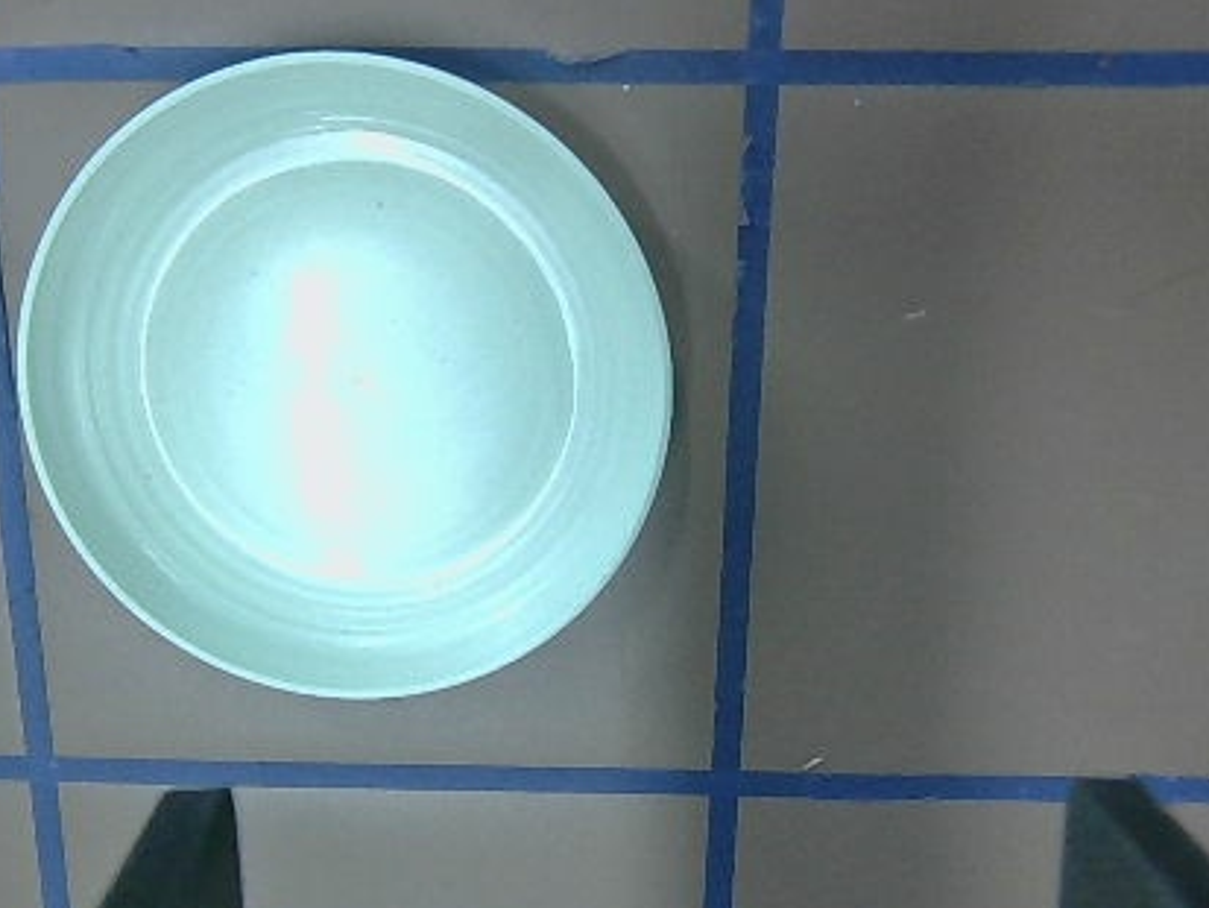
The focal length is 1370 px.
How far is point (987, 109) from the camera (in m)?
0.405
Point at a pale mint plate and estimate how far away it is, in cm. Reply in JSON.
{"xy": [346, 350], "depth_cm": 42.6}
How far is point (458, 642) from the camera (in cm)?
44.0
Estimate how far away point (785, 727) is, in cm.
46.4
